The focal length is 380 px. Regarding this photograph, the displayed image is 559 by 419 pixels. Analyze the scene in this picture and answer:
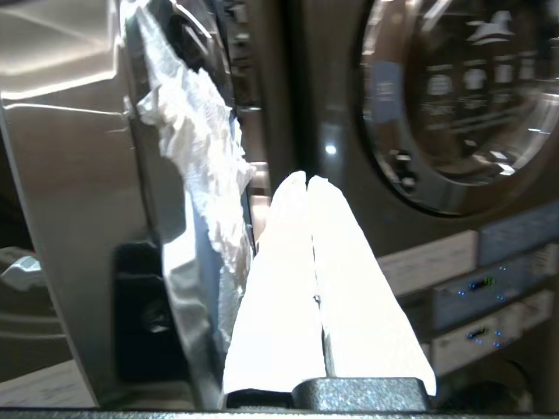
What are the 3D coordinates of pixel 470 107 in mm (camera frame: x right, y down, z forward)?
(345, -185, 697)

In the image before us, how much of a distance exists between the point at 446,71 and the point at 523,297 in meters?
0.601

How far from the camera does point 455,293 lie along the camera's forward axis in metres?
0.820

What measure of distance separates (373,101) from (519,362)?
0.831 meters

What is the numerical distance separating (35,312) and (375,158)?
1.929 ft

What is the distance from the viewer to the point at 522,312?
0.939m

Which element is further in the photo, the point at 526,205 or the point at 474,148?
the point at 526,205

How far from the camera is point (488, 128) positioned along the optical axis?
726 mm

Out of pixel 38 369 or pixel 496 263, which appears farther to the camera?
pixel 496 263

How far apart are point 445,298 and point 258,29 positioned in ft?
2.113

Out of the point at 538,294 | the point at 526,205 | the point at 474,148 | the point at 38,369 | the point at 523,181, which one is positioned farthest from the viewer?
the point at 538,294

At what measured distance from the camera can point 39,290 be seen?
1.790 ft

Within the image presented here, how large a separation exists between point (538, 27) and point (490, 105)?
0.510 ft

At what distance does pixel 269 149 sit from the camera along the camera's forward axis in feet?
2.048

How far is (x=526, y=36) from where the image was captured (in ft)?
2.277

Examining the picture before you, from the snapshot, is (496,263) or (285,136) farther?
(496,263)

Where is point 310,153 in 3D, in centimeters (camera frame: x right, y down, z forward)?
(5.4, -9.8, 67.2)

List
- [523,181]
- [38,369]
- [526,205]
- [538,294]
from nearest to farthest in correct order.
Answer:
[38,369] → [523,181] → [526,205] → [538,294]

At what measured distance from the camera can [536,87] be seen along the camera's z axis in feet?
2.401

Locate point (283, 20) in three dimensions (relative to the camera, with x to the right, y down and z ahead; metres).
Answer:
(0.005, -0.291, 0.588)

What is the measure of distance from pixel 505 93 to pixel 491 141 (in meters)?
0.088

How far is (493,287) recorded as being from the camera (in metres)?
0.863

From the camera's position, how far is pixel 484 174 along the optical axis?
2.460 feet
